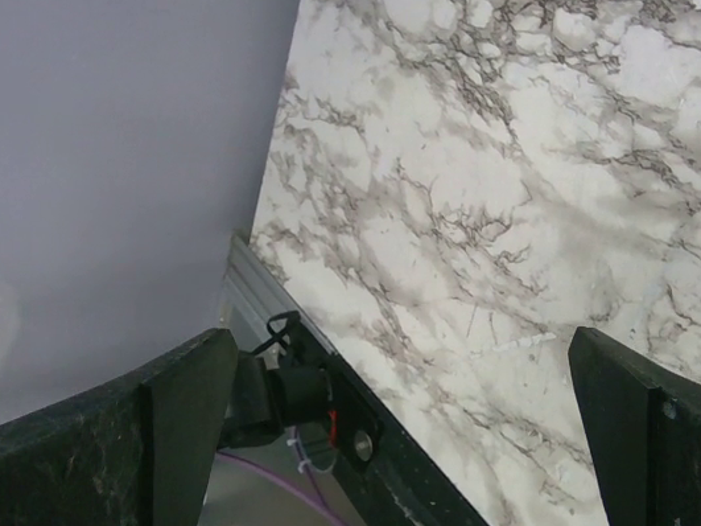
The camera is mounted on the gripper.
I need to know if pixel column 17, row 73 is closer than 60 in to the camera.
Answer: Yes
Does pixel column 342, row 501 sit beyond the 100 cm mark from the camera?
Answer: No
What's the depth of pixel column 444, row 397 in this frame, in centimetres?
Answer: Maybe 48.7 cm.
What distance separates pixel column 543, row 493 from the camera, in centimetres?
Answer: Approximately 40.3 cm.
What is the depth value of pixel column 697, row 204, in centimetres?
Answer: Looks like 30.5 cm.
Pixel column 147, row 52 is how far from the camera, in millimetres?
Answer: 659 mm.
